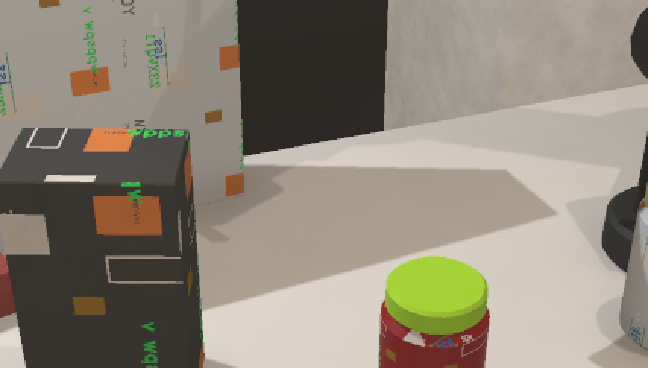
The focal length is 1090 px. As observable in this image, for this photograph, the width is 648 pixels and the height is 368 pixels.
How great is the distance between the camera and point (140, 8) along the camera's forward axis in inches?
30.87

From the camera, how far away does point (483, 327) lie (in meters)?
0.58

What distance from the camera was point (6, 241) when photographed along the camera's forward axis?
0.60m

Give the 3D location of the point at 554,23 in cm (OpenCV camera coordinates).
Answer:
(37.3, -25.9, 176.1)

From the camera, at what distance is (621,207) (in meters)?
0.82

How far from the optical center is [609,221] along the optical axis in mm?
808

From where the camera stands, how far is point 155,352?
0.64 m

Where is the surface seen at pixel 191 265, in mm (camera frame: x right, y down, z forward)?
(-78, 48, 652)

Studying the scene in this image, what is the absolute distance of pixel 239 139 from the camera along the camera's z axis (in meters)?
0.87

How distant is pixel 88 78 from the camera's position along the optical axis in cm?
79.2

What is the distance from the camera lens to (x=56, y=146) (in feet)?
2.02
